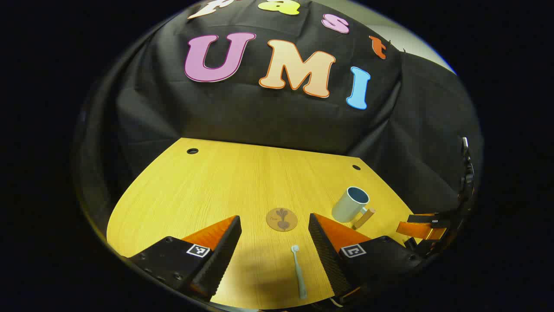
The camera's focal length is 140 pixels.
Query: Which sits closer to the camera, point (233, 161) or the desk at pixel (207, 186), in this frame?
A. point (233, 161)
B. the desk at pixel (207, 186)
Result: B
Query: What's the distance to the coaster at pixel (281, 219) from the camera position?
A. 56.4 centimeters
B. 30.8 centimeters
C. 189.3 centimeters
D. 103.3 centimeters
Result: B
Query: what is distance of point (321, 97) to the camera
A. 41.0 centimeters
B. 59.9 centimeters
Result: B
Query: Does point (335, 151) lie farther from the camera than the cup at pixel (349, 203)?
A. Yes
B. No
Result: A
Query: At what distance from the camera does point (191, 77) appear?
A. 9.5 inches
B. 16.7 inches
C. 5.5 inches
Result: B
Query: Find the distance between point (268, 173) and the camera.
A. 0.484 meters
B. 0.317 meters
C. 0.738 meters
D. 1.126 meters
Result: A
